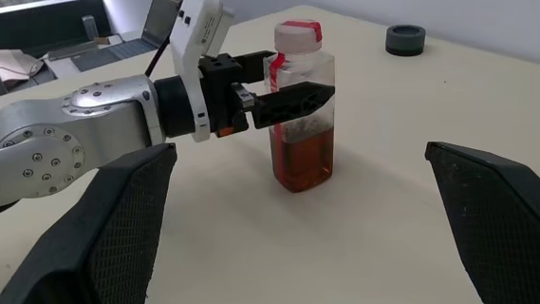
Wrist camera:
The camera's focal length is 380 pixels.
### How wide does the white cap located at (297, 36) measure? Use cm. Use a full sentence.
The white cap located at (297, 36) has a width of 3.8 cm.

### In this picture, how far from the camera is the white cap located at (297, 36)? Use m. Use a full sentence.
The white cap located at (297, 36) lies at roughly 0.295 m from the camera.

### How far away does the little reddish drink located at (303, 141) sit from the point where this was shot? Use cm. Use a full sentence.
Along the camera's viewing axis, the little reddish drink located at (303, 141) is 33.6 cm out.

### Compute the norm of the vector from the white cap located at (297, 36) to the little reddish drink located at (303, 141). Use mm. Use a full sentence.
A string stretched from the white cap located at (297, 36) to the little reddish drink located at (303, 141) would measure 94 mm.

